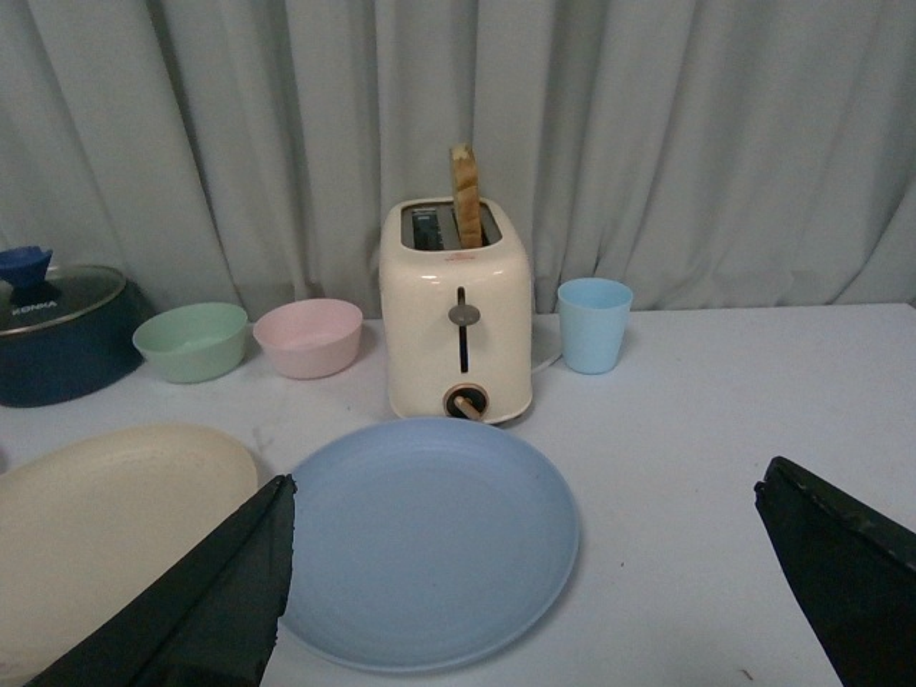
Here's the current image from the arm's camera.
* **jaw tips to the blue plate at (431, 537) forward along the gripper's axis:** 21.9 cm
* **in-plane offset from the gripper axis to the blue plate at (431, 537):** 2.9 cm left, 26.0 cm down
